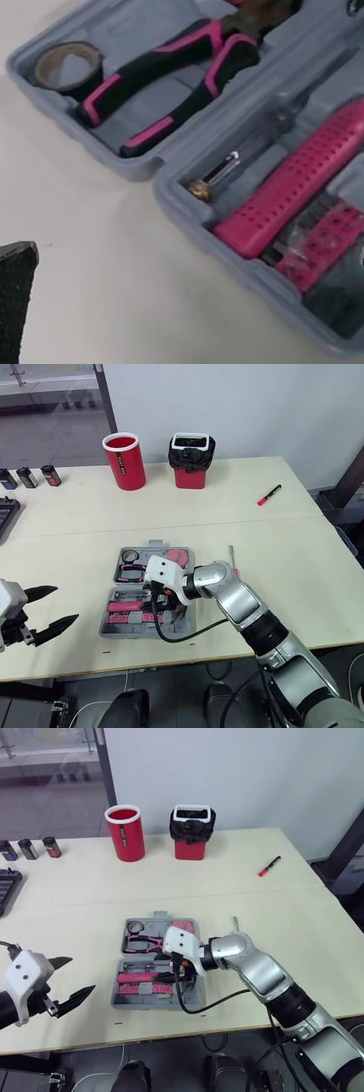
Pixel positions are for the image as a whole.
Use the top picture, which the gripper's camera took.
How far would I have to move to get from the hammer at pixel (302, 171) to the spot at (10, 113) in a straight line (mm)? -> 170mm
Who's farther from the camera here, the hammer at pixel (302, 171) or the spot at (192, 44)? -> the spot at (192, 44)
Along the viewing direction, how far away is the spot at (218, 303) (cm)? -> 21.0cm
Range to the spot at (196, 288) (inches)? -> 8.4in
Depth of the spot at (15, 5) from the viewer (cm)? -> 34.0cm
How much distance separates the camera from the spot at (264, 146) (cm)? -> 24.4cm
